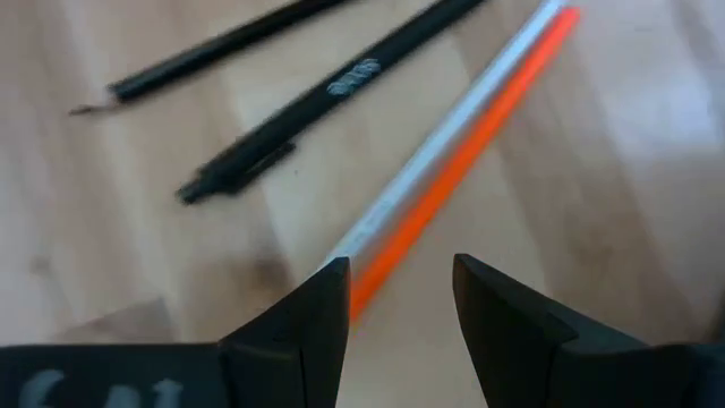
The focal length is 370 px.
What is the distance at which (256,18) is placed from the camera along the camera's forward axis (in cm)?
13.5

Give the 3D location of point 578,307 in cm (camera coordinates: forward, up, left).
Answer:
(13.9, -3.8, -8.1)

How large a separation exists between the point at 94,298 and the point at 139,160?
0.050m

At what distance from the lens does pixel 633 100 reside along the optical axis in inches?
5.81

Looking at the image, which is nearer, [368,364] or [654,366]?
[654,366]

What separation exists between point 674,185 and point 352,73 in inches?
5.33

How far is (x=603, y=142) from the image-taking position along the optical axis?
5.71 inches

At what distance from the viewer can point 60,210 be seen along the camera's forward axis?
0.415ft

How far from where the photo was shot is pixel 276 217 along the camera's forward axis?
132 millimetres

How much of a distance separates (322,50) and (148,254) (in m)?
0.097

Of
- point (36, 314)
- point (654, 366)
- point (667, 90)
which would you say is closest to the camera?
point (654, 366)

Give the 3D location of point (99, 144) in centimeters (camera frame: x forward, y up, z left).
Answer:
(12.9, 2.3, 9.5)

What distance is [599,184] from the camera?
143 millimetres

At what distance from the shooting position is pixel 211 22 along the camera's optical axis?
0.447 feet

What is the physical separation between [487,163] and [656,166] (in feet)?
0.231

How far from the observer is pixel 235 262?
130 mm

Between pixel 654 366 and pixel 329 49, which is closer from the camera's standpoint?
pixel 654 366

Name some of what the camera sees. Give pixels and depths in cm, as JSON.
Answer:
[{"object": "orange-red pencil", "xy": [482, 118], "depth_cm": 13.9}, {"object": "black pen", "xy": [330, 91], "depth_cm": 13.0}, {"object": "white stick", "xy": [436, 141], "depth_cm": 13.6}, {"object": "thin dark pencil", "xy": [216, 51], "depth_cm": 13.2}]
